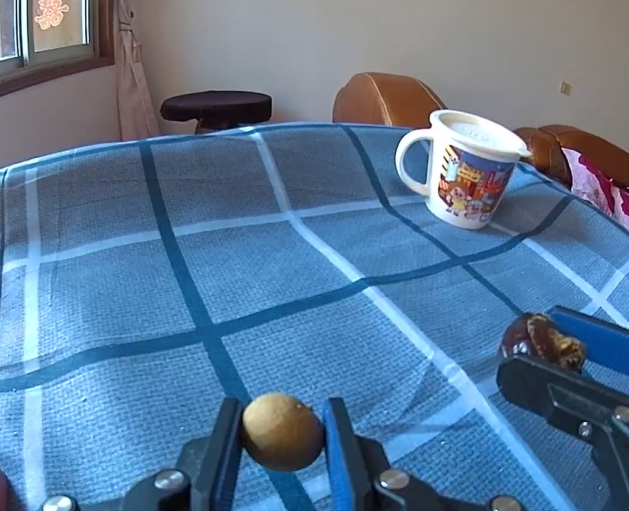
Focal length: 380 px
### Depth reading at point (14, 182)? Tell me briefly.
9.3 inches, roughly.

### Pick the farther one: point (487, 356) or point (419, 195). Tell me briefly.
Point (419, 195) is further.

### camera to point (365, 164) distance pls
Tell me briefly.
Depth: 14.7 inches.

